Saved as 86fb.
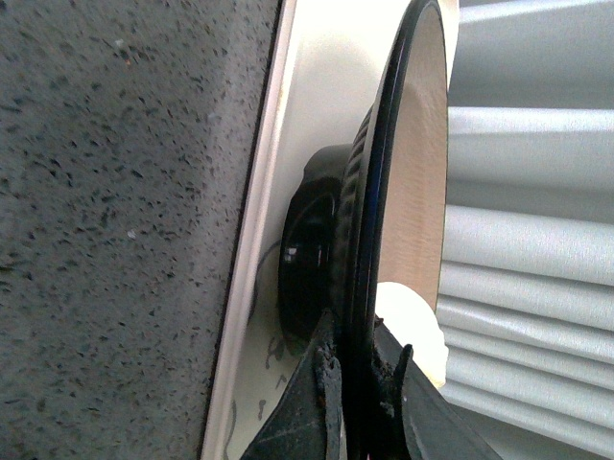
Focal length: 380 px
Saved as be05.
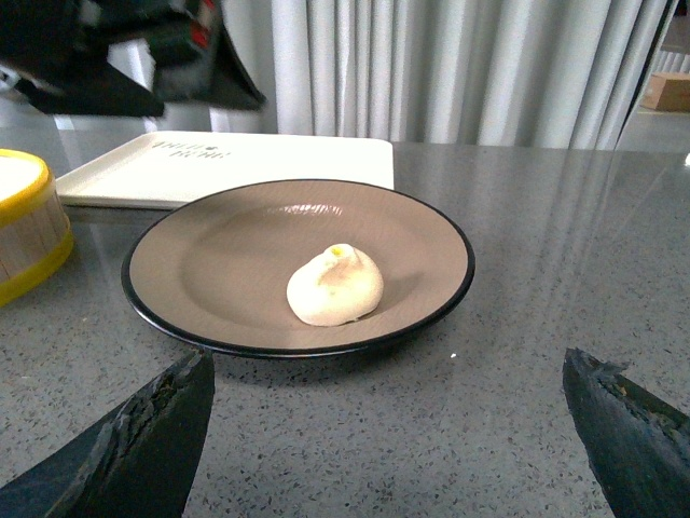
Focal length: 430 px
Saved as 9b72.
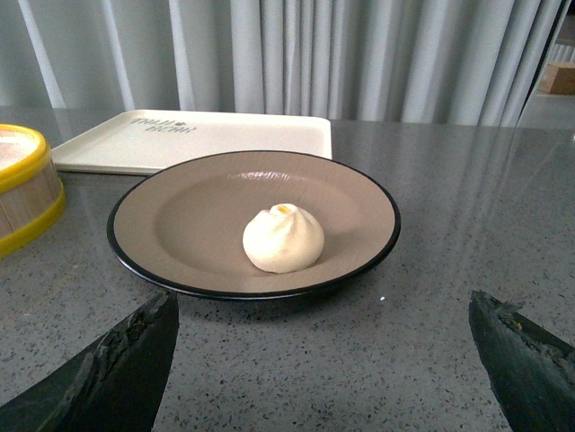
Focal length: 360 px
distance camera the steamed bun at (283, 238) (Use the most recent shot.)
23.7 centimeters
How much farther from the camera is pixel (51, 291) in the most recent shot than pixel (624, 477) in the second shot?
18.9 centimeters
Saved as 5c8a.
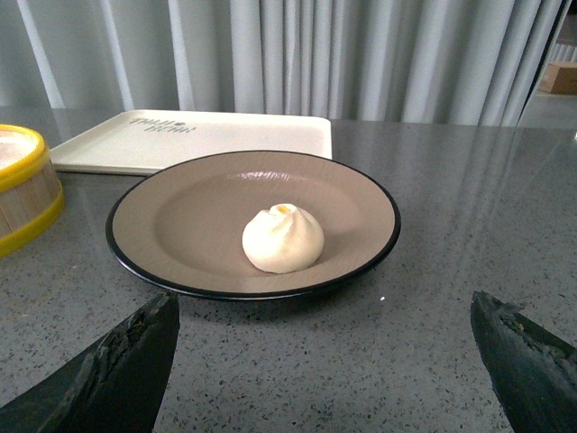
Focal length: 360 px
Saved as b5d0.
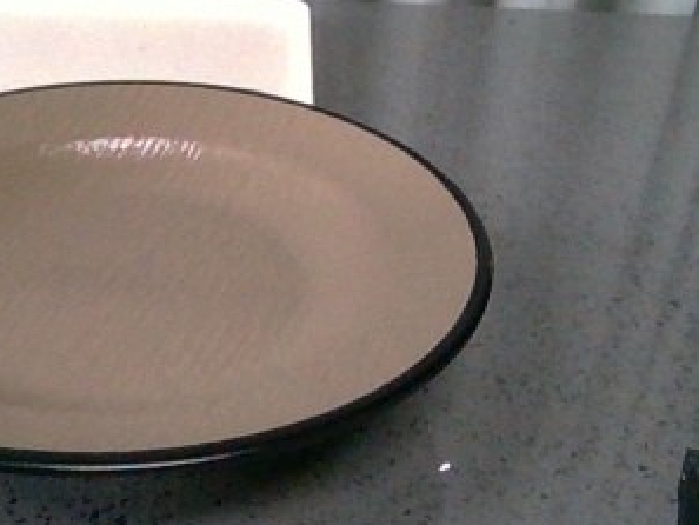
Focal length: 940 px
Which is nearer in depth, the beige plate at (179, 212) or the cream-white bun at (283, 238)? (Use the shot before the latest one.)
the cream-white bun
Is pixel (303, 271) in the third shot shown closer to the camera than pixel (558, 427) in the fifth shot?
yes
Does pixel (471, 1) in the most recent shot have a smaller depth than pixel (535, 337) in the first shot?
no
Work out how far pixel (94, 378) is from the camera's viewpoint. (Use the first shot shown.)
11.0 centimeters
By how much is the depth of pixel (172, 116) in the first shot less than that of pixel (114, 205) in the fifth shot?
22.5 centimeters
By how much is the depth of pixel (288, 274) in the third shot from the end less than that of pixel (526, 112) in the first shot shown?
15.3 centimeters
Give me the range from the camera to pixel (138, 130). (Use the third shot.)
62.2 centimeters
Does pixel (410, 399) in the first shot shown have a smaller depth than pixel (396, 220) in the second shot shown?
yes
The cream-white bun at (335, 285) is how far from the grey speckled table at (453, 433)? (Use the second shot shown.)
9.8 centimeters
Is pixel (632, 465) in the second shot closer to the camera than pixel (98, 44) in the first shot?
yes
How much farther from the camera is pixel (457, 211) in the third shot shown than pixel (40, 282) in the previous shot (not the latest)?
11.5 centimeters
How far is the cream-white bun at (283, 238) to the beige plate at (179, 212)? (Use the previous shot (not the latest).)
12.6 centimeters
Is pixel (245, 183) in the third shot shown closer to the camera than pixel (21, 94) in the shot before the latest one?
yes
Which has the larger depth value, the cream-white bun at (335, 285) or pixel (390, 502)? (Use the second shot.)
the cream-white bun at (335, 285)
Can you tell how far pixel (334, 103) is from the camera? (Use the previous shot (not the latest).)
70.0 centimeters
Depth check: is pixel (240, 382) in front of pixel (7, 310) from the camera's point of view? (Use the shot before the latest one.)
yes
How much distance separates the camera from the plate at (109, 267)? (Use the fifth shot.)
32.2 centimeters
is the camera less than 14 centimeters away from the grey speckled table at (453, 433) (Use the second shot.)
no
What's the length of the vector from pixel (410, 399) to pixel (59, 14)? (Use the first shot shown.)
11.3 centimeters
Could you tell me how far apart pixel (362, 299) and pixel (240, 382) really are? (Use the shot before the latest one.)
10.9 centimeters
